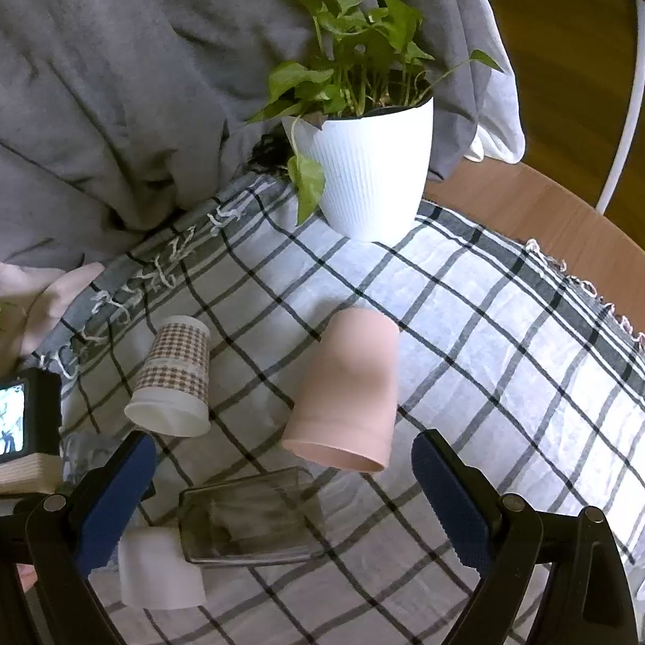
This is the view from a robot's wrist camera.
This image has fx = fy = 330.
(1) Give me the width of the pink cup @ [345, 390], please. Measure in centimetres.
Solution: 6.6
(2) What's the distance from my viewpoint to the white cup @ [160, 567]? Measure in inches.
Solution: 7.1
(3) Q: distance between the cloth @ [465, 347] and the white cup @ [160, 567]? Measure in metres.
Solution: 0.296
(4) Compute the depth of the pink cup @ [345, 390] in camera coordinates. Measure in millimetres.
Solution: 202
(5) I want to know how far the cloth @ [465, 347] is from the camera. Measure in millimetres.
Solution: 252
